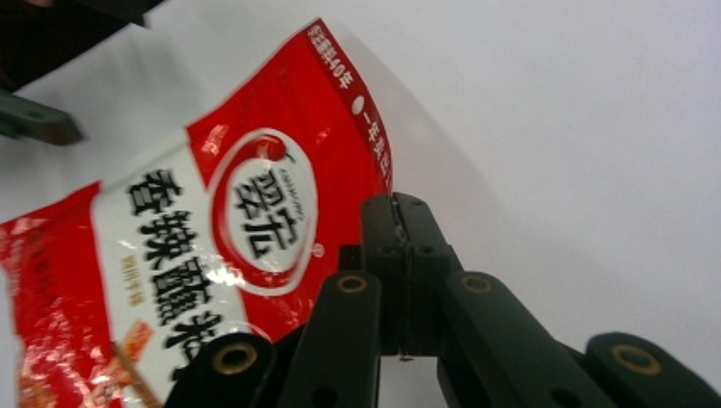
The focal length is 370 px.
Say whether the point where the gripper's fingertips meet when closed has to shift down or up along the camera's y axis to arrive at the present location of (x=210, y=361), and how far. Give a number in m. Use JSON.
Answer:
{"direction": "down", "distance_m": 0.017}

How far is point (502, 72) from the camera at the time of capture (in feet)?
0.59

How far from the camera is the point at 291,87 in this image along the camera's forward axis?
0.20 m

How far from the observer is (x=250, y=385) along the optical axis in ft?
0.17

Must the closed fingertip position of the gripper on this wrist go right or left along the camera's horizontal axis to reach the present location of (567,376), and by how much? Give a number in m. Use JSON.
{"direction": "right", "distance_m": 0.019}

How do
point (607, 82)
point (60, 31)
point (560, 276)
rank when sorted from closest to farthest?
point (560, 276) < point (607, 82) < point (60, 31)

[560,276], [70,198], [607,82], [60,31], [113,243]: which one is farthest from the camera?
[60,31]

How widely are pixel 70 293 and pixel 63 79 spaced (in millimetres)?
180

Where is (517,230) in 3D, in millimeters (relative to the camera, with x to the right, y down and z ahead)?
(64, 11, 150)

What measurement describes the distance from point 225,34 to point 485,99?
0.17 m

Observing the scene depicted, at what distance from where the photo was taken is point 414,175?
0.17 m

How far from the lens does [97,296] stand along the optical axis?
0.571 ft

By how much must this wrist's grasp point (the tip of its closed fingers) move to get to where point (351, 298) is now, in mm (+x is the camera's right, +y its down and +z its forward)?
(-10, 11, -43)

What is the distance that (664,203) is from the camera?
0.459ft

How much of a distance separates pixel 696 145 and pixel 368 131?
13.2 cm

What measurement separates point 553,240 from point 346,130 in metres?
0.10

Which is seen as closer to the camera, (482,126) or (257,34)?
(482,126)

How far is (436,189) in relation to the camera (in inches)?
6.51

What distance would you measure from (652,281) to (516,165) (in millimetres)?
64

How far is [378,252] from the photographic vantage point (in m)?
0.08

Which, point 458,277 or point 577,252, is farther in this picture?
point 577,252

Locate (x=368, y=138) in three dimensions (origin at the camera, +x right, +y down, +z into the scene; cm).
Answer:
(0.4, -3.0, 17.0)

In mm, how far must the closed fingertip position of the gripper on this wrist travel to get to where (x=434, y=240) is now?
26

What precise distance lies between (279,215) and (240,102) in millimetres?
79

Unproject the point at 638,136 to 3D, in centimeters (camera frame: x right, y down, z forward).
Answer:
(11.5, -2.8, 15.1)

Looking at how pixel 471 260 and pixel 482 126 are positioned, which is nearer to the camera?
pixel 471 260

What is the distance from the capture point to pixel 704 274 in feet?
0.42
